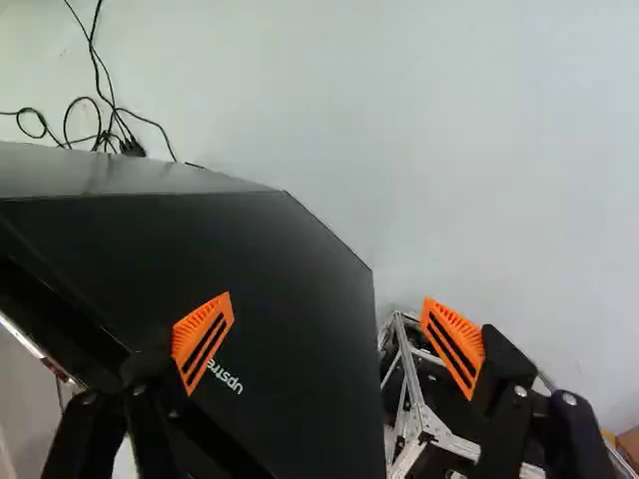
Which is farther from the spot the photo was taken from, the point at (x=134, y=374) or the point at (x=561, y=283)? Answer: The point at (x=561, y=283).
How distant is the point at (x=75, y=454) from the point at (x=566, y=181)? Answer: 1163mm.
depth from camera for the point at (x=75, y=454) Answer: 77mm.
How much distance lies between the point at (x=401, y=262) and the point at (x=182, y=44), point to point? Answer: 1149mm.
